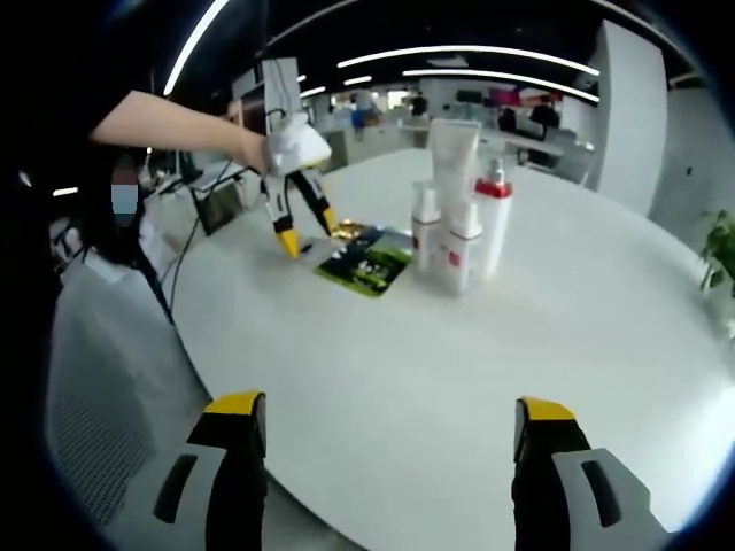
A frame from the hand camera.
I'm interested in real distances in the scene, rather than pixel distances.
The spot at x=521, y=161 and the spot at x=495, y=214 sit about 2.350 metres from each other.
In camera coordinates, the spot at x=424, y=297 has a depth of 0.283 metres.
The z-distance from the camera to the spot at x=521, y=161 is 1.851 metres.
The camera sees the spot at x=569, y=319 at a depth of 0.232 metres.
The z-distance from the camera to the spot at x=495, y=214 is 0.230 metres.
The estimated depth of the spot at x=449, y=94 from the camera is 2.934 metres.
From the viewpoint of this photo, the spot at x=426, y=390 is 0.196 metres away.
